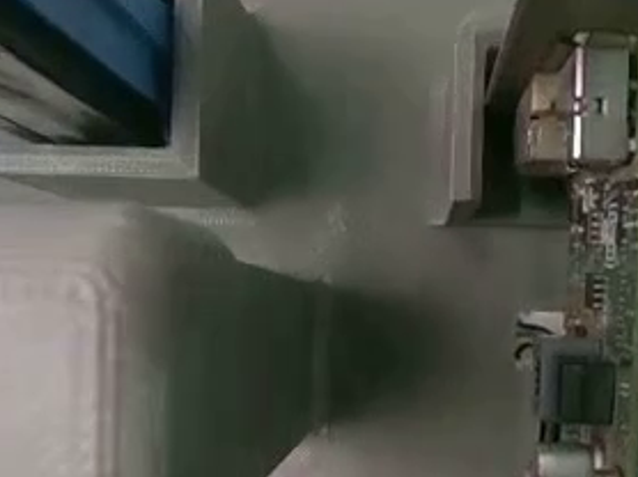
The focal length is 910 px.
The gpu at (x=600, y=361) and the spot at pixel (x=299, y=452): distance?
about 0.089 m
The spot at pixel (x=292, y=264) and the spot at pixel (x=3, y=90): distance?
about 0.074 m
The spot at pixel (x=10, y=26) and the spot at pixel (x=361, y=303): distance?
about 0.094 m
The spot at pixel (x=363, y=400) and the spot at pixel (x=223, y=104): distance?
about 0.063 m
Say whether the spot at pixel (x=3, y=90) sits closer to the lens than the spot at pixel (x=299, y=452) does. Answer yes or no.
yes
